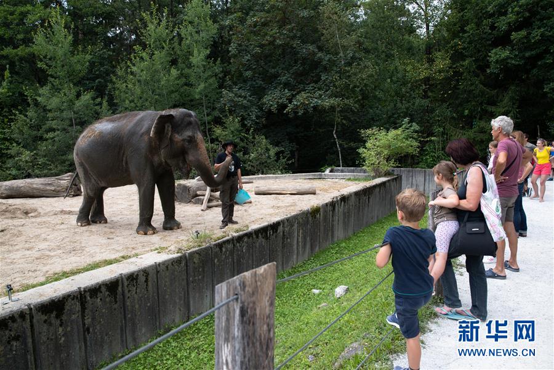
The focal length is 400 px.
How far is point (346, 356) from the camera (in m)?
3.344
